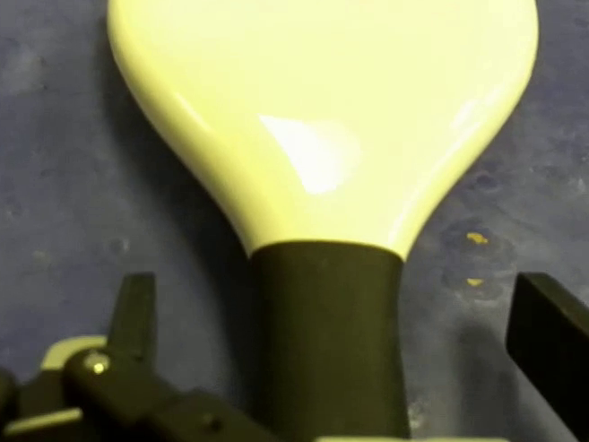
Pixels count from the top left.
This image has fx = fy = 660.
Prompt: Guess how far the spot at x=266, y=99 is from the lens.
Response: Roughly 18 centimetres

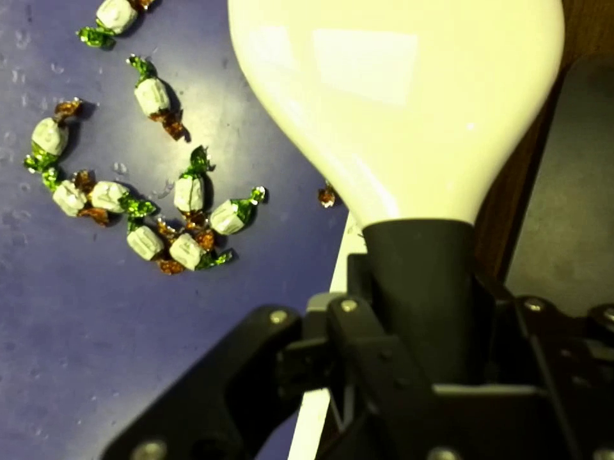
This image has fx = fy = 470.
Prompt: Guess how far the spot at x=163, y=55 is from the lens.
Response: Roughly 33 centimetres

